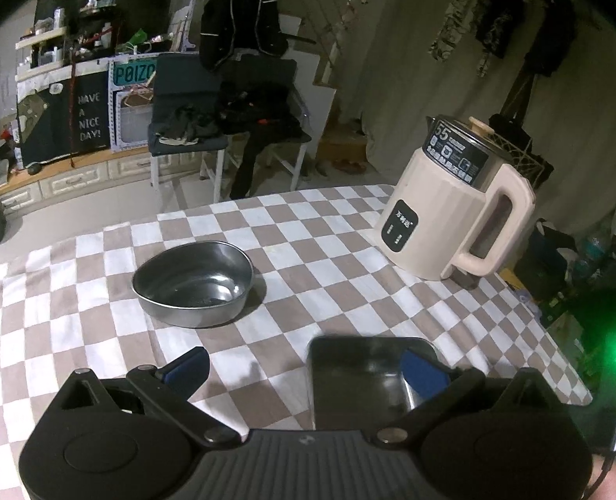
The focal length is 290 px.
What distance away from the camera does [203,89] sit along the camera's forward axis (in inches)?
53.52

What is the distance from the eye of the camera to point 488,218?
32.2 cm

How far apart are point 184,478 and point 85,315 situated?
27.1 centimetres

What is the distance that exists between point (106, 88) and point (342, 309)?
5.671 feet

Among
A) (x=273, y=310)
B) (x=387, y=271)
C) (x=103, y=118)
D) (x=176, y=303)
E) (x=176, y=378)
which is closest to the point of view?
(x=176, y=378)

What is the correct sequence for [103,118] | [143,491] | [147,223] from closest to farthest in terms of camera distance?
[143,491]
[147,223]
[103,118]

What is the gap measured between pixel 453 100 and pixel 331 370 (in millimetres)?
2345

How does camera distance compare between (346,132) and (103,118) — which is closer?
(103,118)

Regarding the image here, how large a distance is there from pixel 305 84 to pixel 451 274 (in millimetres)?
1834

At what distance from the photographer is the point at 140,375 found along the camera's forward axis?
0.080 m

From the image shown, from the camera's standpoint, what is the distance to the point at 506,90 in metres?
1.517

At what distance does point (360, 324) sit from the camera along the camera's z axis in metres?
0.309

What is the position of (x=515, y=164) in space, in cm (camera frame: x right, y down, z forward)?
(111.9, -50.2, 124.9)

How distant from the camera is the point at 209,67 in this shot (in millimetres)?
1287

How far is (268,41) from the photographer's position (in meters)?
1.398

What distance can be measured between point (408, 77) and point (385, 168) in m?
0.890

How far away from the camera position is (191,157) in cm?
173.1

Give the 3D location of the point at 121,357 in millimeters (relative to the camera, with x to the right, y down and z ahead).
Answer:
(-166, 91, 209)

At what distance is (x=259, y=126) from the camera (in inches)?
57.11

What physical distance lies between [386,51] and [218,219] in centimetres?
263.2

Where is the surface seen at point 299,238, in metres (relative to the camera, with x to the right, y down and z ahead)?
(-0.011, -0.016, 0.392)

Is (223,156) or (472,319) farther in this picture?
(223,156)
